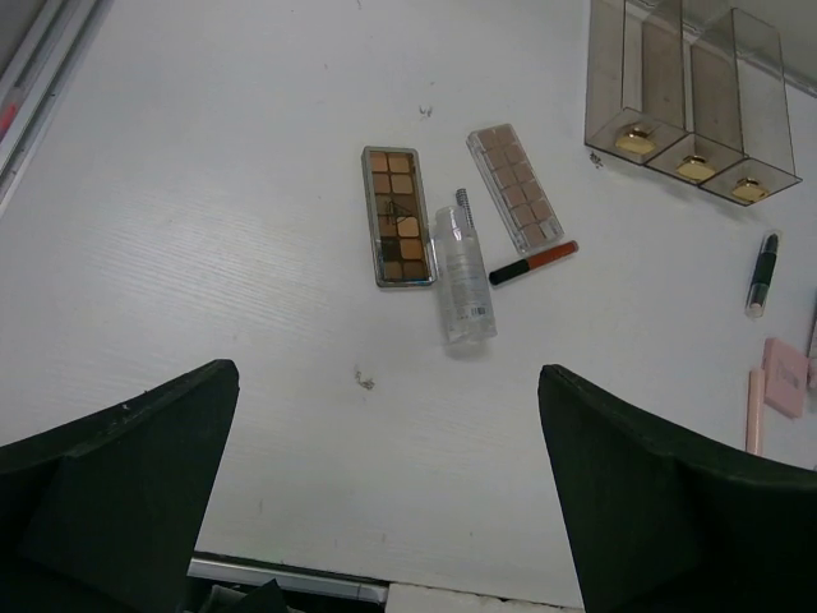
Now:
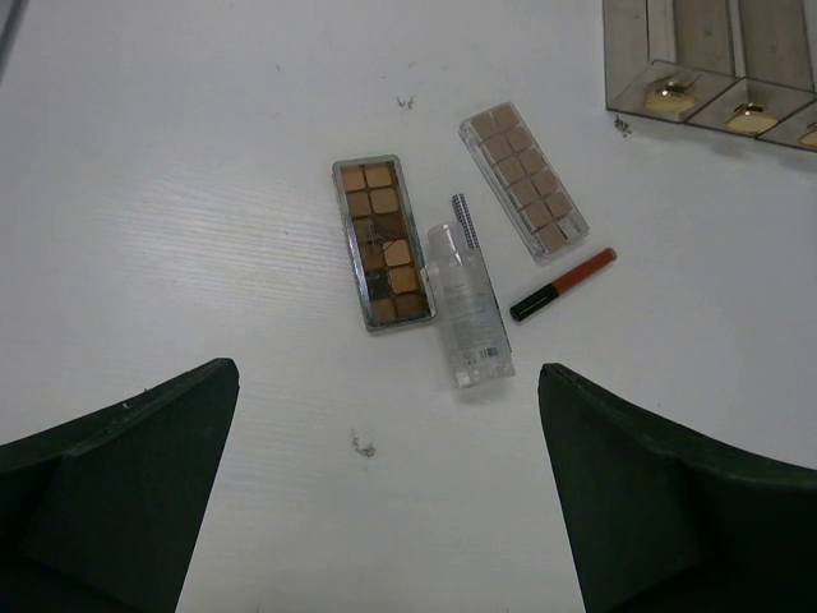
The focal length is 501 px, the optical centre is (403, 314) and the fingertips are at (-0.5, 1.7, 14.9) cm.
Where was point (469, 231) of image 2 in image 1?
[468, 219]
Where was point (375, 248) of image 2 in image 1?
[391, 220]
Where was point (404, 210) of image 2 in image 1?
[417, 193]
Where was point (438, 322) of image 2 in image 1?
[436, 286]
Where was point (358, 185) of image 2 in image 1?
[381, 168]
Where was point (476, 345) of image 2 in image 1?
[468, 303]
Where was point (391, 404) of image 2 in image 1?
[391, 347]
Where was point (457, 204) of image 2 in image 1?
[460, 197]
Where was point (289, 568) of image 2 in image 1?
[290, 474]
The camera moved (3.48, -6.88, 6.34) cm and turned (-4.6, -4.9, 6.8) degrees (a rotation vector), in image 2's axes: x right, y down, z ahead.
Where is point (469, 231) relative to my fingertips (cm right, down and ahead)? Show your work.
Same point in image 1: (468, 219)
Lens distortion: small
Without the rotation = (468, 219) rotated by (4.6, 4.9, -6.8) degrees = (499, 165)
Shift in y = 165 - 231 = -66 px
Pixels from centre = 165 - 314 = -149 px
Depth = (focal length * move down - pixels from centre * move ahead) / shift = (501 * (-6.88) - (-149) * 6.34) / (-66) = (-3446.88 - (-944.66)) / (-66) = -2502.22 / (-66) = 37.9 cm
Right of the camera = (x - centre x) * depth / focal length = (469 - 403) * 37.9 / 501 = 5.0 cm
Down from the camera = (y - centre y) * depth / focal length = (231 - 314) * 37.9 / 501 = -6.3 cm
Offset = (right, down, depth) - fingertips = (5.0, -6.3, 37.9) - (-0.5, 1.7, 14.9) = (5.5, -8.0, 23.0) cm
Would the fingertips close on that exact spot? no
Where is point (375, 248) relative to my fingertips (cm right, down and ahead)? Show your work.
Same point in image 1: (391, 220)
Lens distortion: small
Without the rotation = (391, 220) rotated by (4.6, 4.9, -6.8) degrees = (420, 177)
Shift in y = 177 - 248 = -71 px
Pixels from centre = 177 - 314 = -137 px
Depth = (focal length * move down - pixels from centre * move ahead) / shift = (501 * (-6.88) - (-137) * 6.34) / (-71) = (-3446.88 - (-868.58)) / (-71) = -2578.3 / (-71) = 36.3 cm
Right of the camera = (x - centre x) * depth / focal length = (375 - 403) * 36.3 / 501 = -2.0 cm
Down from the camera = (y - centre y) * depth / focal length = (248 - 314) * 36.3 / 501 = -4.8 cm
Offset = (right, down, depth) - fingertips = (-2.0, -4.8, 36.3) - (-0.5, 1.7, 14.9) = (-1.5, -6.5, 21.4) cm
Would the fingertips close on that exact spot? no
